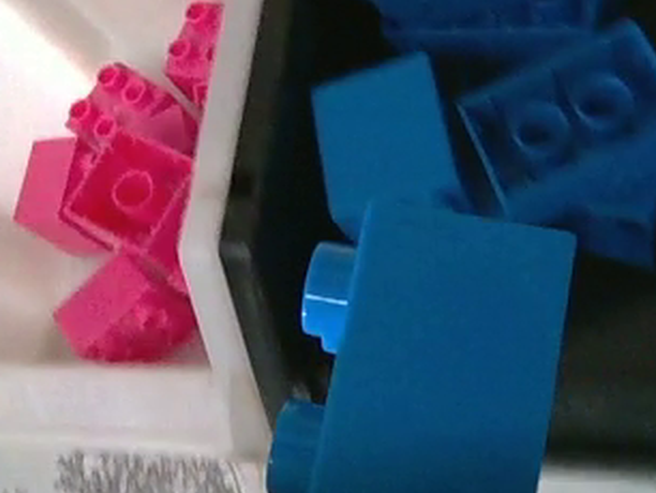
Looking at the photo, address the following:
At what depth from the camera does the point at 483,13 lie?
0.227 m

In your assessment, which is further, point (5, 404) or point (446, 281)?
point (5, 404)

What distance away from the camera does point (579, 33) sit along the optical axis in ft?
0.707

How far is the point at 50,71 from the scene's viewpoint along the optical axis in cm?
30.8

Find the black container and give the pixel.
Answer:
[635, 365]

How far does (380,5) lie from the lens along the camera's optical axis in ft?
0.741

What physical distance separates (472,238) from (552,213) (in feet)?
0.442

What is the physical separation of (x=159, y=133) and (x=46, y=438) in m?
0.103

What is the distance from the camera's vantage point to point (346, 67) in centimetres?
23.7

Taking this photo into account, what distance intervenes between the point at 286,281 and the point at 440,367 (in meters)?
0.125

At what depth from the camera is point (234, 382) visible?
211mm

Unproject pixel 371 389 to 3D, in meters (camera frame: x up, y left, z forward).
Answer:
(-0.013, -0.004, 0.077)

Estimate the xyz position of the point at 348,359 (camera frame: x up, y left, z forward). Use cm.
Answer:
(-1.1, -0.2, 7.8)

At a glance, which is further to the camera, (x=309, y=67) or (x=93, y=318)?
(x=93, y=318)

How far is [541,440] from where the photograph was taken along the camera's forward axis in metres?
0.074

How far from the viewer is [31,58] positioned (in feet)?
0.980

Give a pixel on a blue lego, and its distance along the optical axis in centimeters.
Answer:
(421, 472), 7.5 centimeters

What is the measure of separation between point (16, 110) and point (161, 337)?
0.330 feet

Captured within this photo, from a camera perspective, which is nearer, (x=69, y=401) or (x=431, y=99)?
(x=431, y=99)
